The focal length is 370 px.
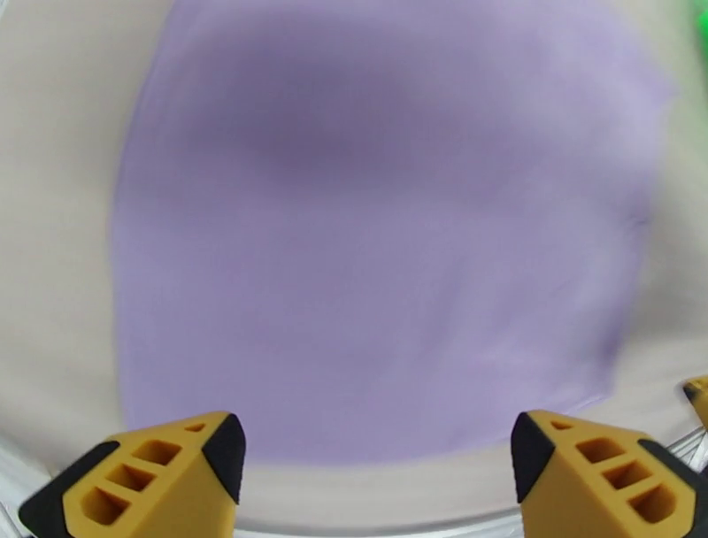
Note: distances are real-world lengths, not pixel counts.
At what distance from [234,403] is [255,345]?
0.043 metres

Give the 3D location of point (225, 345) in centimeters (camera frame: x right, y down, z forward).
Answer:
(-8.2, 4.9, 20.2)

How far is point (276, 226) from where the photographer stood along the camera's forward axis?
7.83 inches

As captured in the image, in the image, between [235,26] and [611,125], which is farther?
[611,125]

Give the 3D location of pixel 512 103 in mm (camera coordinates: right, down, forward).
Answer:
(99, -106, 220)

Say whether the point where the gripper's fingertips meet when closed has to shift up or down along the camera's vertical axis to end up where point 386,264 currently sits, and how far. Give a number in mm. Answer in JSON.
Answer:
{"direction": "up", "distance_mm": 47}

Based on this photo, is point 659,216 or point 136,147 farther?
point 659,216

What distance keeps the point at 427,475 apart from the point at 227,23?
0.342m

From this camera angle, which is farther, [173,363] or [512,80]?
[512,80]

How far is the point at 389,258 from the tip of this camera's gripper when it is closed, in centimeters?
13.6

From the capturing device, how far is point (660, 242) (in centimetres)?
28.0

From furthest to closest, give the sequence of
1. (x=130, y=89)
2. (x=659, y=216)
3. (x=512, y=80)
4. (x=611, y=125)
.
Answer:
(x=659, y=216) > (x=611, y=125) > (x=512, y=80) > (x=130, y=89)

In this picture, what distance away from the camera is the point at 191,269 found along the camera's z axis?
0.628ft

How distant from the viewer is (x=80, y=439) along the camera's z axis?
0.184m

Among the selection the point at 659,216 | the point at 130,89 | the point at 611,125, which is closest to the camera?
the point at 130,89

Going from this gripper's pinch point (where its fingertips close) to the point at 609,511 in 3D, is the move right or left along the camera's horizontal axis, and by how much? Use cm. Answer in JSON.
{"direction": "right", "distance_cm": 4.1}

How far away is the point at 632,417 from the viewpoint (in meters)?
0.316

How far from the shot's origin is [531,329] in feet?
0.819

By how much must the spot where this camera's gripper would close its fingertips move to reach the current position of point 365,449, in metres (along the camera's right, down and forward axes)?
(-0.003, 0.081, 0.144)

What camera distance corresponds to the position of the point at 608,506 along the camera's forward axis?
43 millimetres

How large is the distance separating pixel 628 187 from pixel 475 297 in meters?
0.183

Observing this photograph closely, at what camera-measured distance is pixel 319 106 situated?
0.194m

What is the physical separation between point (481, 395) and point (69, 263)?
0.295 meters

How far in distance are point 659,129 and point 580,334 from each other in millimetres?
229

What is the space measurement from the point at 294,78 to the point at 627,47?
320 mm

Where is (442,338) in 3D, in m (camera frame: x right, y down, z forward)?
(0.049, 0.049, 0.233)

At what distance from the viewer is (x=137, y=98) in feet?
0.549
